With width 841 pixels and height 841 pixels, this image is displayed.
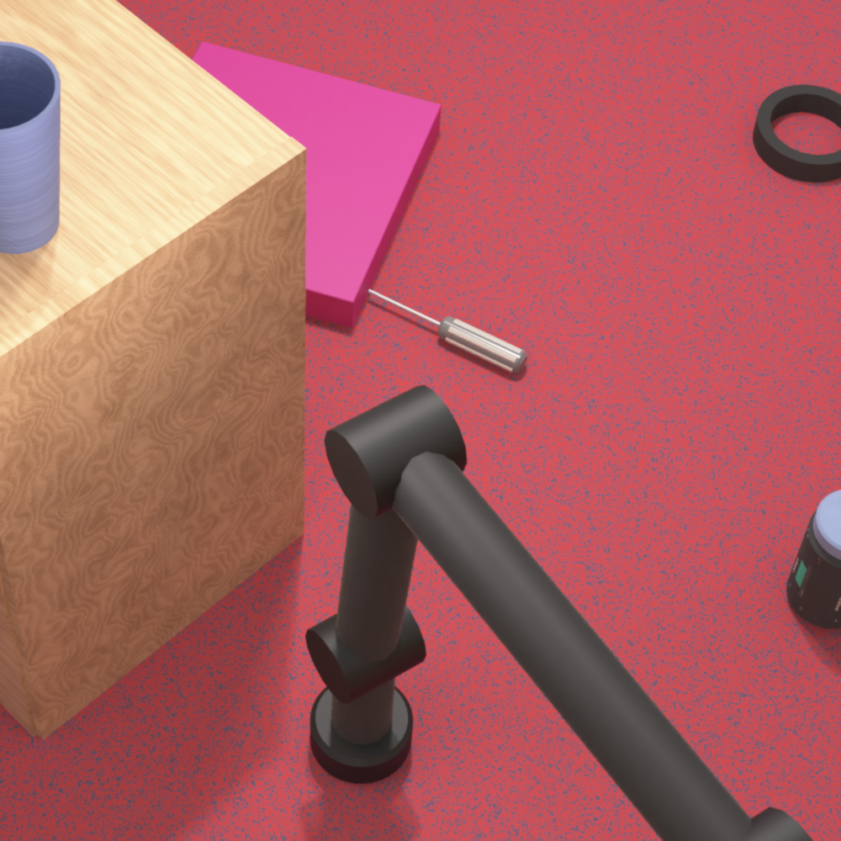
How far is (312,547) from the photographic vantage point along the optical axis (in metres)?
1.61

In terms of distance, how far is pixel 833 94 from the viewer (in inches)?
74.71

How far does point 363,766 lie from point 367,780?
0.02 m

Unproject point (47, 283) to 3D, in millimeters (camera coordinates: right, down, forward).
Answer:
(-215, -79, 1197)

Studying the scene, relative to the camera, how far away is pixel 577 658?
3.650 feet

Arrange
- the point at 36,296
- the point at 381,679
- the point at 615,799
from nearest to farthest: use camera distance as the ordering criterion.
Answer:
the point at 36,296
the point at 381,679
the point at 615,799

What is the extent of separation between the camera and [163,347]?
128.9 centimetres

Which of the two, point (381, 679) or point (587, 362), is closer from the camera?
point (381, 679)

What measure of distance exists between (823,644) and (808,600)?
41 mm

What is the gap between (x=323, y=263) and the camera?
5.690 feet

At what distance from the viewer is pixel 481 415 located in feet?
5.55

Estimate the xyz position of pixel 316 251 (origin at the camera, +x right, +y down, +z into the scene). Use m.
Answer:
(-0.087, -0.142, 1.742)

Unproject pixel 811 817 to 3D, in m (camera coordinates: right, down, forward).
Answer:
(0.283, 0.286, 1.496)

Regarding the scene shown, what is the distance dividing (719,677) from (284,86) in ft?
2.20

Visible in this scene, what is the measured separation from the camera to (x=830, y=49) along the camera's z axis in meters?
1.97

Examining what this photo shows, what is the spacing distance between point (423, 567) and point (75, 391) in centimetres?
43.7

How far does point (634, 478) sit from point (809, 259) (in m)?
0.29

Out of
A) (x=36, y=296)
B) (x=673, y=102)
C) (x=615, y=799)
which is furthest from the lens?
(x=673, y=102)

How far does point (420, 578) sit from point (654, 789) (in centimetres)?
53.3

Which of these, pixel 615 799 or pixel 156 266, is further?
pixel 615 799

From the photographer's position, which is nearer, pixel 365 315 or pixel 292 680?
pixel 292 680

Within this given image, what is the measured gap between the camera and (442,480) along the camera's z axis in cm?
116.0

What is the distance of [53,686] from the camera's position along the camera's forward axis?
4.796 ft
